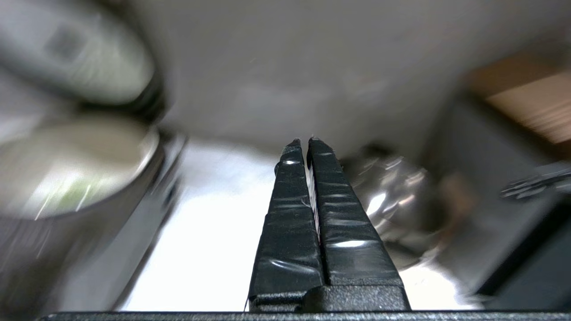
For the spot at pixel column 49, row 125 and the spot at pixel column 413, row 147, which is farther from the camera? The spot at pixel column 413, row 147
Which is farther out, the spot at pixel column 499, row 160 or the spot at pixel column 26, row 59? The spot at pixel column 499, row 160
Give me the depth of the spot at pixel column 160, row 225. 522 mm
